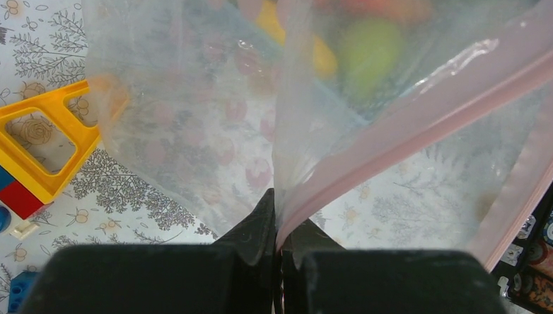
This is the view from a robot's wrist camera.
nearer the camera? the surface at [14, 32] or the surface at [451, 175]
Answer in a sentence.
The surface at [14, 32] sits closer.
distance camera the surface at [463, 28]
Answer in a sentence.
I'd say 350 mm.
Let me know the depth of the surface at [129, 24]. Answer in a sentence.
The depth is 320 mm.
